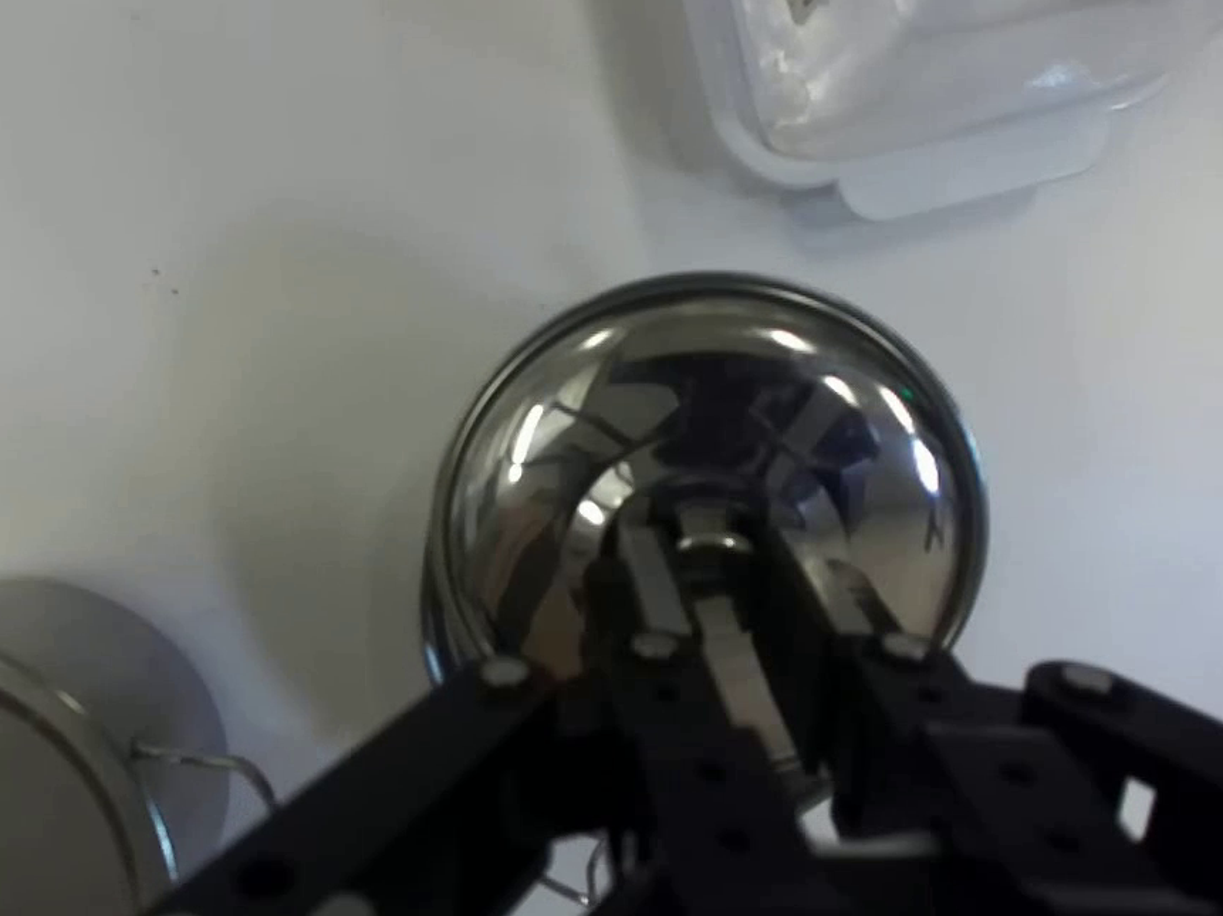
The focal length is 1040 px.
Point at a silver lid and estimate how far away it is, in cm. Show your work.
Pixel: (713, 381)
Endpoints: (437, 490), (972, 445)
Size in pixels = √((972 - 437)² + (490 - 445)²) = 537 px
Real size ≈ 9.7 cm
Depth = focal length · real size / size in pixels = 1040 · 9.7 / 537 = 18.8 cm
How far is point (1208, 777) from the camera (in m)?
0.10
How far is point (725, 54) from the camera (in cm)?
22.5
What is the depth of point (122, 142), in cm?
22.8
